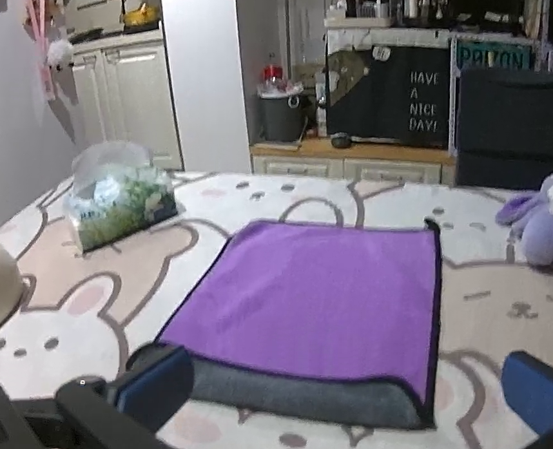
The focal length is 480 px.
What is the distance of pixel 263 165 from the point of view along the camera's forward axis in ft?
8.479

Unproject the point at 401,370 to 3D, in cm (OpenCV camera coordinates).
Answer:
(11.9, 14.1, 43.7)

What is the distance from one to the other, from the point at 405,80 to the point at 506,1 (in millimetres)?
736

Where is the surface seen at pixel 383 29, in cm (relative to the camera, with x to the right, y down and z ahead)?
(48.2, -93.5, 211.3)

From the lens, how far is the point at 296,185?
84.1 cm

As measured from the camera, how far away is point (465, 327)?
48.0 cm

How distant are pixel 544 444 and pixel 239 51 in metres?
2.434

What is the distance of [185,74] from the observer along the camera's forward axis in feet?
8.114

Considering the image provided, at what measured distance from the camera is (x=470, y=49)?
195.2 cm

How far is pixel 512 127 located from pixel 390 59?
1.062m

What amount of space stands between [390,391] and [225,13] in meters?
2.222

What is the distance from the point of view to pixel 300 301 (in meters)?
0.550

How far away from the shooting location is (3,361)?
0.506 metres

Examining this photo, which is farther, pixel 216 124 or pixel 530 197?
pixel 216 124

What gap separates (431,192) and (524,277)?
0.265m

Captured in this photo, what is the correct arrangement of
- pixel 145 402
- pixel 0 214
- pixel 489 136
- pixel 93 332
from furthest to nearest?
1. pixel 489 136
2. pixel 0 214
3. pixel 93 332
4. pixel 145 402

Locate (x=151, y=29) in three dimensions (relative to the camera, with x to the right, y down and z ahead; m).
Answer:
(-0.720, -1.076, 2.459)

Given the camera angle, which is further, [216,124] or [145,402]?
[216,124]

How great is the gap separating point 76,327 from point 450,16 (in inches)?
86.22

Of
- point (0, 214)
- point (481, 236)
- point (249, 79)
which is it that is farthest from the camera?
point (249, 79)

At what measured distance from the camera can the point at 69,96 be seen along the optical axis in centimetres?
137.8

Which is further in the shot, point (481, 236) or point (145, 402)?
point (481, 236)

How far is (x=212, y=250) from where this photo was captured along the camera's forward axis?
26.83 inches
